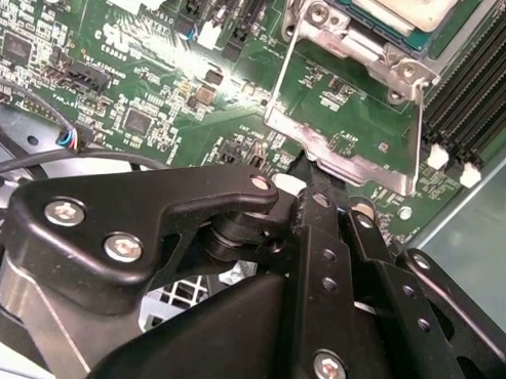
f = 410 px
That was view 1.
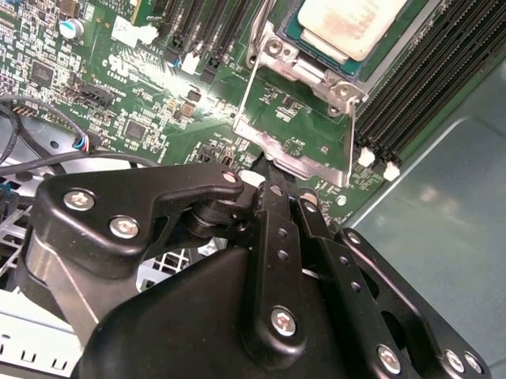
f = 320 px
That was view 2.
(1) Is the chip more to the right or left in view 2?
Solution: Left
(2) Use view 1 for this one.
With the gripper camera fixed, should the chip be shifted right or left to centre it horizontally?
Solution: Right
